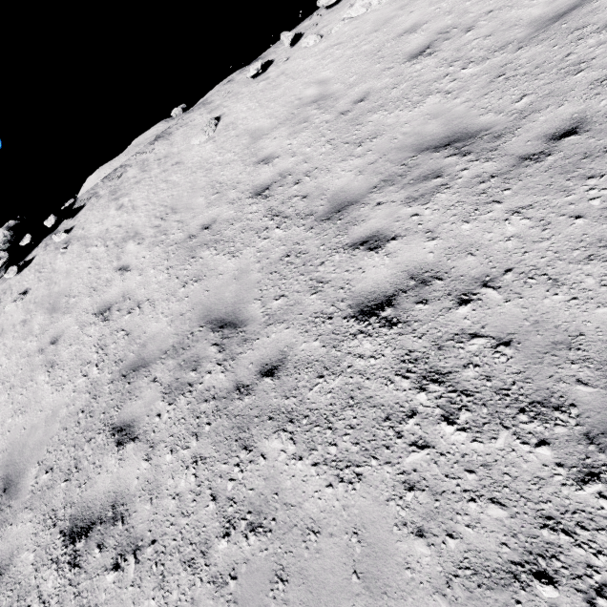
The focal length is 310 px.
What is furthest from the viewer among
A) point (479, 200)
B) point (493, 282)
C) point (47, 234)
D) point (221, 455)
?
point (47, 234)

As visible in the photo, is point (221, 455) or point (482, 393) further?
point (221, 455)

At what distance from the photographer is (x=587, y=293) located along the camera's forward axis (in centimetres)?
228

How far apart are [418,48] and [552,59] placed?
9.77 ft

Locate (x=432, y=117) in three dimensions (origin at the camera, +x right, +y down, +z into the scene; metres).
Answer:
(2.10, -3.02, 4.96)

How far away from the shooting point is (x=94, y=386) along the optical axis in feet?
17.2

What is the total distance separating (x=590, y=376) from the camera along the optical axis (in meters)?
1.98

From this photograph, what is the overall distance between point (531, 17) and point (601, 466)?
6693 millimetres

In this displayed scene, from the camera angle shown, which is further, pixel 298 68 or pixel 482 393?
pixel 298 68

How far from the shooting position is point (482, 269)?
2.86m

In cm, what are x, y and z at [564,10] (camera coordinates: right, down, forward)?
(385, -431, 450)

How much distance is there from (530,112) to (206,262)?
5307 mm

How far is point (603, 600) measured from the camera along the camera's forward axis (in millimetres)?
1451

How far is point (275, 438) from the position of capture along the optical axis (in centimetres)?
292

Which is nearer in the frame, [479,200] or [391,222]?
[479,200]

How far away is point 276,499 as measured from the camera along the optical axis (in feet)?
8.44

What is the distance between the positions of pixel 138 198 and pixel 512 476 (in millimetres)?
10256

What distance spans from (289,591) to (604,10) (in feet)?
24.0

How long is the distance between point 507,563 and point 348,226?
3.73 metres

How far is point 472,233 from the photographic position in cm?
315

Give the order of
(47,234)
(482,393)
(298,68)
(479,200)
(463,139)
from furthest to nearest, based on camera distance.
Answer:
(47,234) → (298,68) → (463,139) → (479,200) → (482,393)

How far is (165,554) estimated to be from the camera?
2762 millimetres

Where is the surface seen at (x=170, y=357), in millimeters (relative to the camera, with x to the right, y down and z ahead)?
(-2026, 820, 4649)
